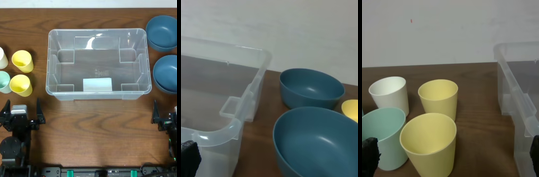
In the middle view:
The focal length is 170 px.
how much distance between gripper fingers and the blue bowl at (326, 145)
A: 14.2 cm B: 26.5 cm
B
